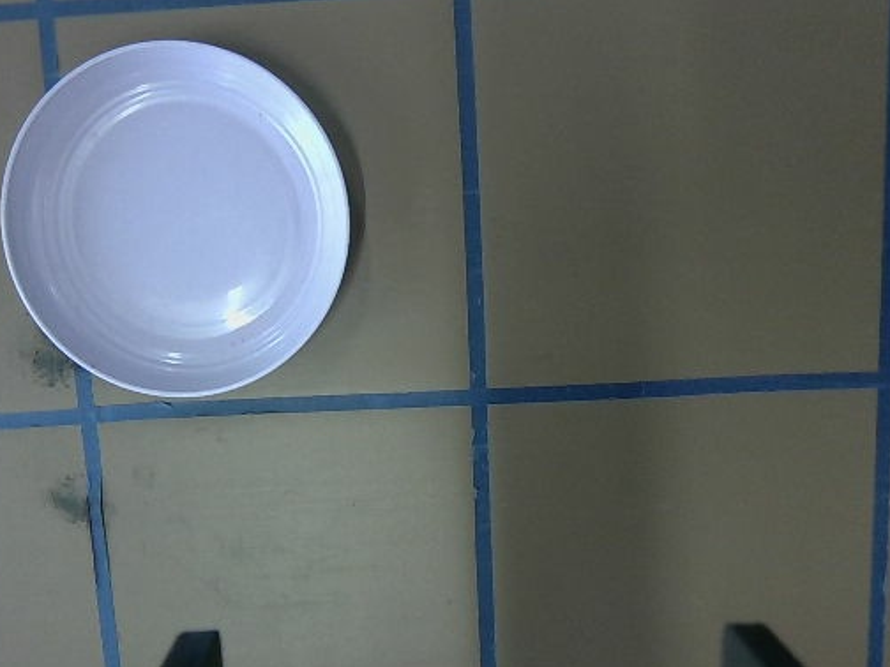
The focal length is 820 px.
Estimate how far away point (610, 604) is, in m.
0.508
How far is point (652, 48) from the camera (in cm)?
46.3
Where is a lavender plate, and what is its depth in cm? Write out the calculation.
Position in the image: (177, 219)
Edge pixels: (174, 41), (174, 397)
Apparent span = 397 − 41 = 356 px
Real span ≈ 20.0 cm
Depth = focal length × real span / apparent span = 820 × 20.0 / 356 = 46.1 cm
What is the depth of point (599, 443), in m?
0.495
